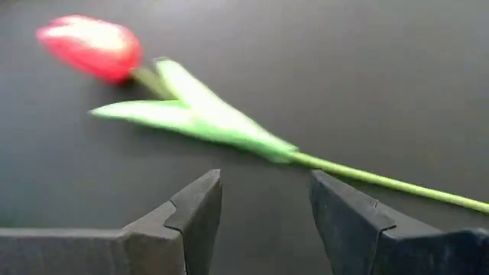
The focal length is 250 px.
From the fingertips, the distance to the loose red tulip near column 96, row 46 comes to 0.117 metres.
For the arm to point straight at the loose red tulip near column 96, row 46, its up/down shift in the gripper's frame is 0.057 metres up.
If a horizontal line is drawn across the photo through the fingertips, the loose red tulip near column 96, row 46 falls above it.
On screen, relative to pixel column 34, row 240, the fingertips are higher.
